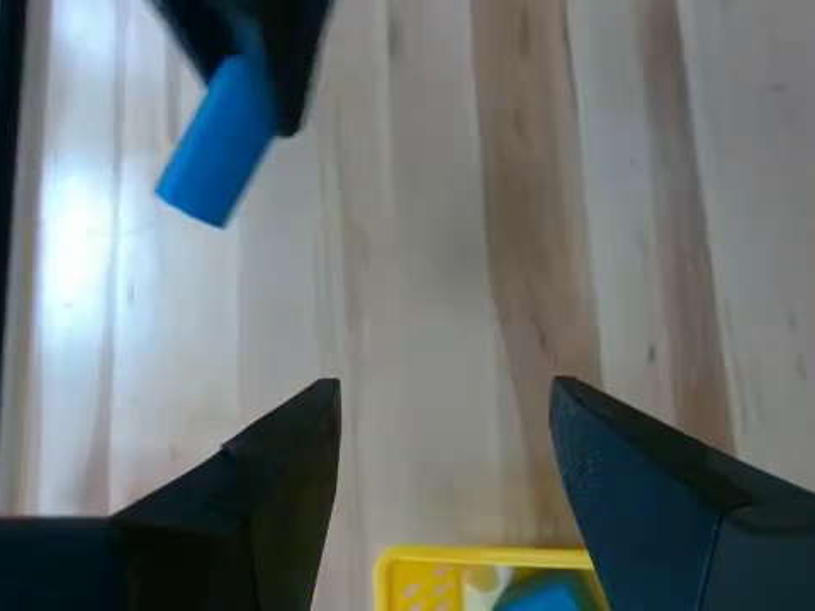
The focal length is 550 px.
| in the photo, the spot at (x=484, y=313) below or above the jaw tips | above |
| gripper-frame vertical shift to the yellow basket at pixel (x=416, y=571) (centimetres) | down by 9.7 |
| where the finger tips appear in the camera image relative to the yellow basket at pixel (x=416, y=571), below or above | above |
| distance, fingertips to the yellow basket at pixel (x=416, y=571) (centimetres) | 11.1 |
